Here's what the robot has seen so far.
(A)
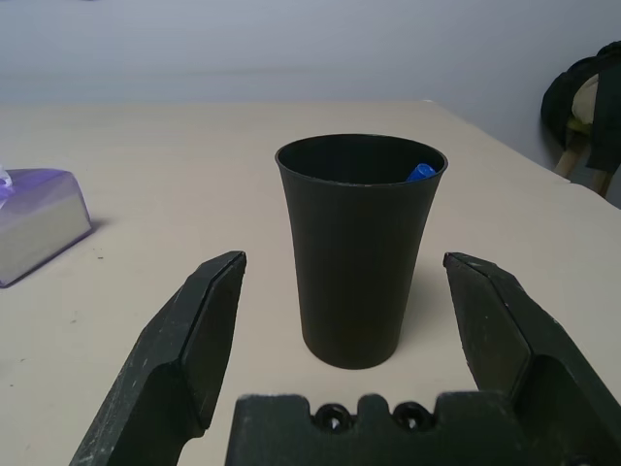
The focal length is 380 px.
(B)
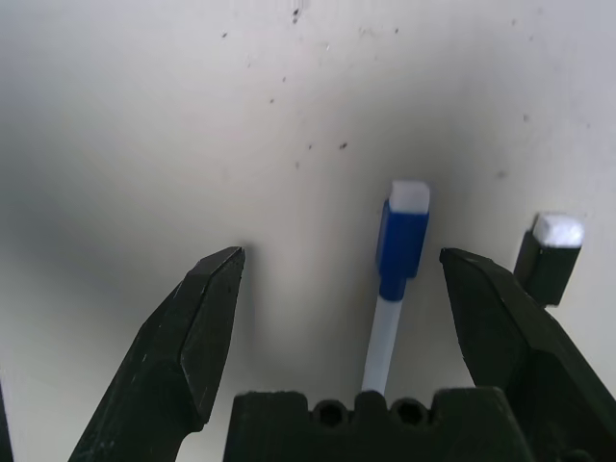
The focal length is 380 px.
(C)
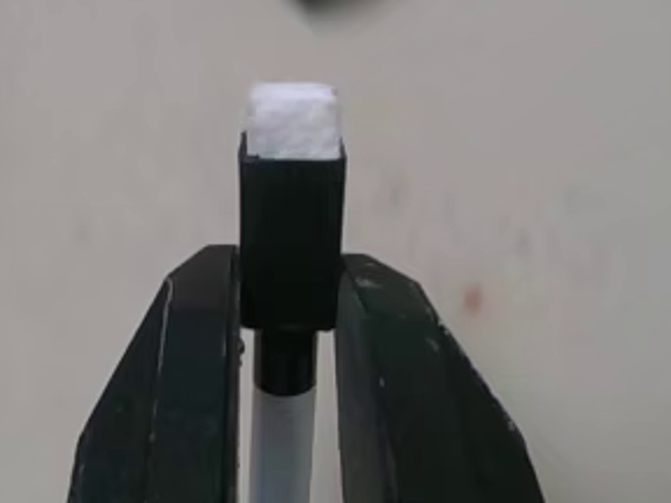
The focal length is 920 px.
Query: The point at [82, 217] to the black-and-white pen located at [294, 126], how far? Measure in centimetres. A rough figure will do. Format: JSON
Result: {"value_cm": 10}
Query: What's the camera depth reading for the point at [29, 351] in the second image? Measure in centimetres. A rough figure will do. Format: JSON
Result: {"value_cm": 16}
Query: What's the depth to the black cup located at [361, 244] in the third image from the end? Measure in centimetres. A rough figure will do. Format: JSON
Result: {"value_cm": 18}
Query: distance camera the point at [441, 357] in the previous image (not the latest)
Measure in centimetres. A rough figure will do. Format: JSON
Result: {"value_cm": 15}
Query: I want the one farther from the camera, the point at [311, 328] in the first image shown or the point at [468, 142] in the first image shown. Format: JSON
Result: {"value": "point at [468, 142] in the first image shown"}
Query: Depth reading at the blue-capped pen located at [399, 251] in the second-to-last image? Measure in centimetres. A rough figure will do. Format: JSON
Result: {"value_cm": 13}
